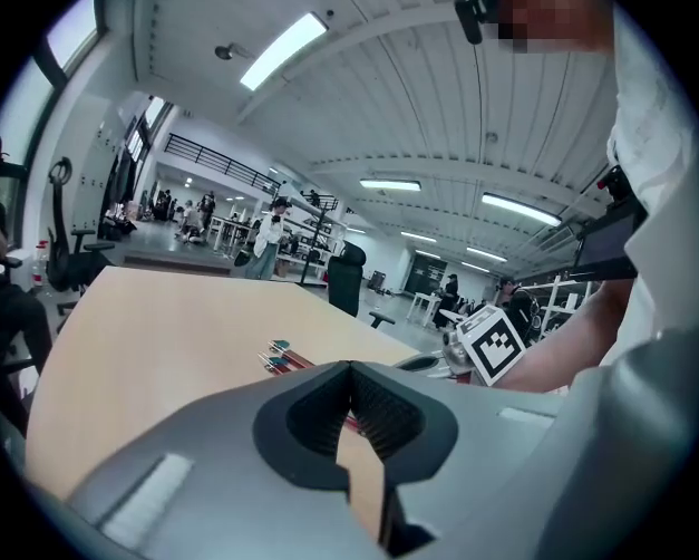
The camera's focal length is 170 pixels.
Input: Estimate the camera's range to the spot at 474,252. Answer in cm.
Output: approximately 434.3 cm
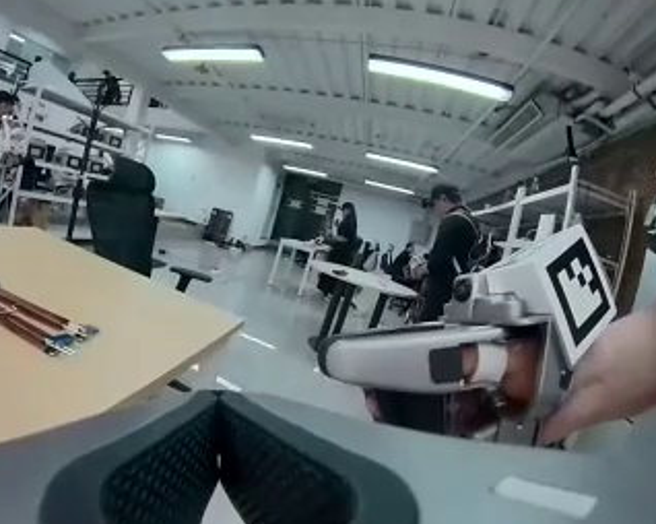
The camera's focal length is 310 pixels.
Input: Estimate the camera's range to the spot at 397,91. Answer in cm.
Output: approximately 363.0 cm
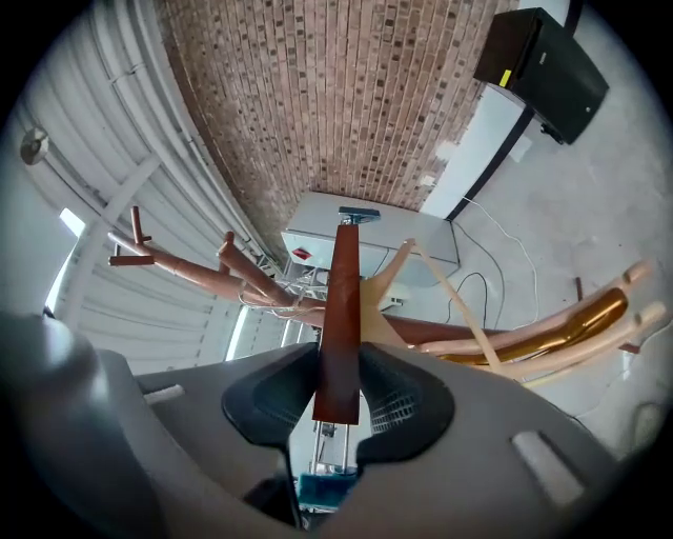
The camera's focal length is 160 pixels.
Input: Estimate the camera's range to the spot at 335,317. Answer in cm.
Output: approximately 11.6 cm
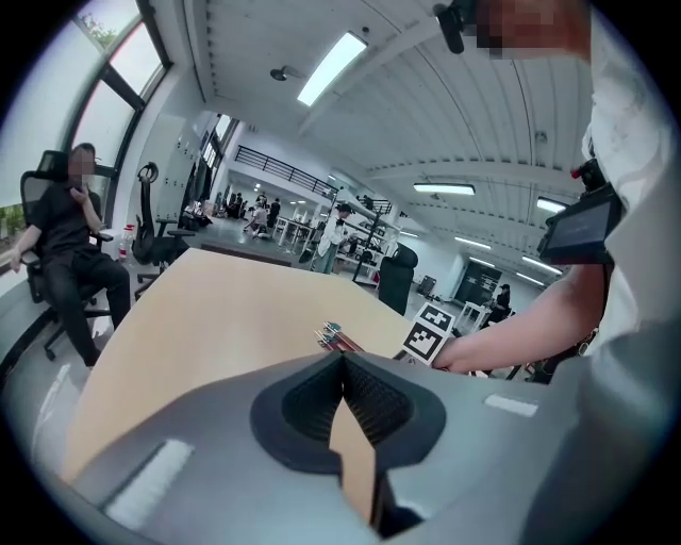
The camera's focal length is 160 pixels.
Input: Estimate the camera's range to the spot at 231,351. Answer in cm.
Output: approximately 25.6 cm
